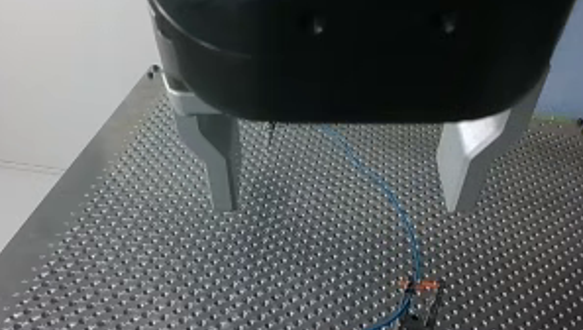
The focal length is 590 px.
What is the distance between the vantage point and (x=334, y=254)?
729mm

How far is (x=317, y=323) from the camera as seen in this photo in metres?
0.64

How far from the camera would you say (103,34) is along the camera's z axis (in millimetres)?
1641

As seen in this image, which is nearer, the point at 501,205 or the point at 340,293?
the point at 340,293

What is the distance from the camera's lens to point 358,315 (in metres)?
0.65

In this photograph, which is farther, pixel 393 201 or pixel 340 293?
pixel 393 201

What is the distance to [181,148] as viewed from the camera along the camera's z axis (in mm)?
898

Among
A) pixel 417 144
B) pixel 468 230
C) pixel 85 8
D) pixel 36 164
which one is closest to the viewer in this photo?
pixel 468 230

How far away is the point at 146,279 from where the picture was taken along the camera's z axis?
2.216ft

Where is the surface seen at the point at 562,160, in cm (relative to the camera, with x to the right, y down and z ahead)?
(42.8, -0.8, 94.2)

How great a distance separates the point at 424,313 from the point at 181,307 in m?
0.27

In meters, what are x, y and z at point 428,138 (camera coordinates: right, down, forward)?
(0.224, -0.043, 0.969)

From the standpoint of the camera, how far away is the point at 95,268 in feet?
2.24

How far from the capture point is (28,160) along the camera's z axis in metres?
1.93

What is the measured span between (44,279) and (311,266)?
0.30 m

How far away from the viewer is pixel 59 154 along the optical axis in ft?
6.24

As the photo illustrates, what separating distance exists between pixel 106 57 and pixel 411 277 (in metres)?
1.25

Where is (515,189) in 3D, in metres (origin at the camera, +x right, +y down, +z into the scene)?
(0.326, 0.036, 0.867)

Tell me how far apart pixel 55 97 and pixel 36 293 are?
1.25 meters

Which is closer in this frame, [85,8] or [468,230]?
[468,230]

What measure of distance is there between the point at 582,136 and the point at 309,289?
0.61 metres

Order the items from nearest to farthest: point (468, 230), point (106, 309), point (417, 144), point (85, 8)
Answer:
point (106, 309) < point (468, 230) < point (417, 144) < point (85, 8)

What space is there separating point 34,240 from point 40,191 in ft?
4.11
